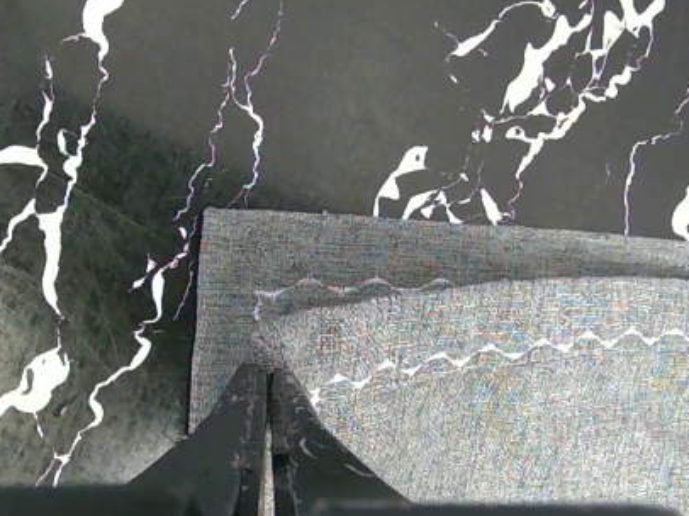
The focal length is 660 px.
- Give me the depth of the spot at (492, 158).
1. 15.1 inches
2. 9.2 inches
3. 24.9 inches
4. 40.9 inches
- 2. 9.2 inches
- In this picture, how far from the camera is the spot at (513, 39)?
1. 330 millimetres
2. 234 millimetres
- 2. 234 millimetres
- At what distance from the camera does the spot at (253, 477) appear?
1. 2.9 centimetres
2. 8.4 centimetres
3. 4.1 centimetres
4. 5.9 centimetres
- 2. 8.4 centimetres
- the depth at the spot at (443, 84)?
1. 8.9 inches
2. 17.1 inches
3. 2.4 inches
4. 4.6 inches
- 1. 8.9 inches
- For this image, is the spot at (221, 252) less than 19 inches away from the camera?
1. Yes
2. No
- 1. Yes
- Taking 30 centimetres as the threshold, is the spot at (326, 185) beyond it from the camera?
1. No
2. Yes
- 1. No
